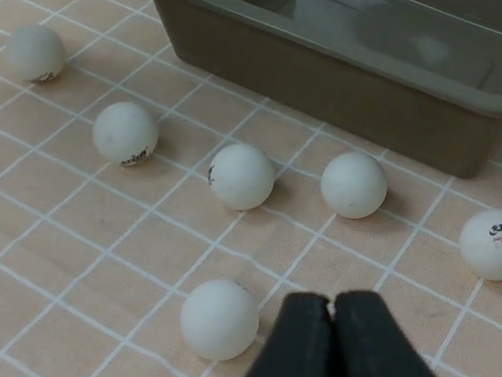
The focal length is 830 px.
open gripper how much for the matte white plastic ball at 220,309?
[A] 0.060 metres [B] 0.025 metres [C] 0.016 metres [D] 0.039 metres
D
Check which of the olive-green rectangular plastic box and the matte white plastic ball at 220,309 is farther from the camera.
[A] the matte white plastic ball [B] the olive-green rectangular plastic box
B
